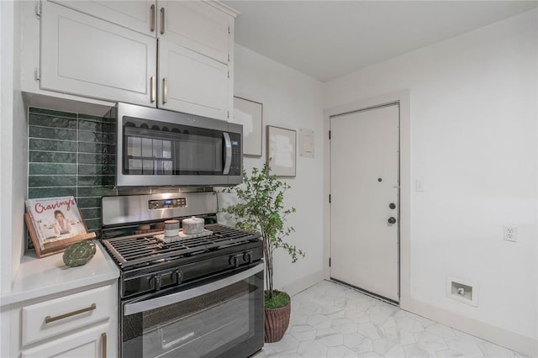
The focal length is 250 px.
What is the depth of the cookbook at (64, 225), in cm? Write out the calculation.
Edges: (40, 251), (93, 232)
Actual span ≈ 29.3 cm
Span in pixels = √((93 − 40)² + (251 − 232)²) = 56 px
Depth = focal length × actual span / span in pixels = 250 × 29.3 / 56 = 130.8 cm
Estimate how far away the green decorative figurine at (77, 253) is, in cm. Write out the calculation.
Edges: (63, 253), (95, 253)
Actual span ≈ 14.6 cm
Span in pixels = 95 − 63 = 32 px
Depth = focal length × actual span / span in pixels = 250 × 14.6 / 32 = 114.1 cm
